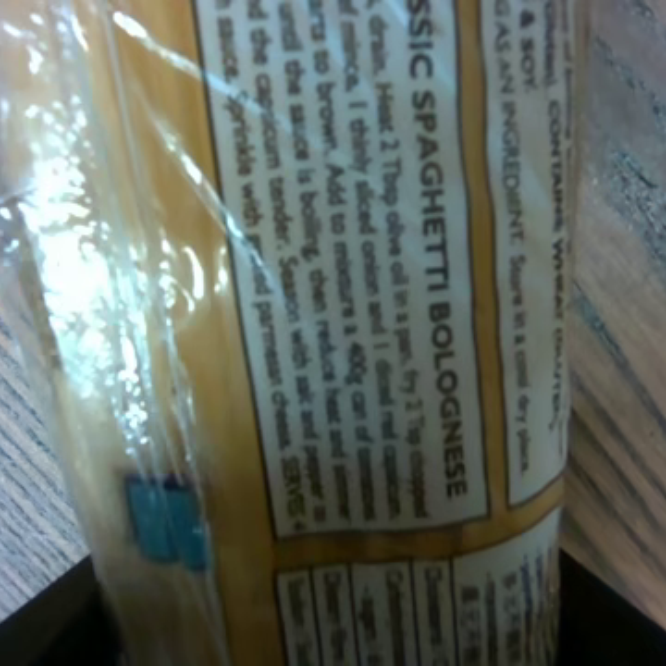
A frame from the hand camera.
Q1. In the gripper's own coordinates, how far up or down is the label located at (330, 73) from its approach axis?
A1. Up by 0.070 meters

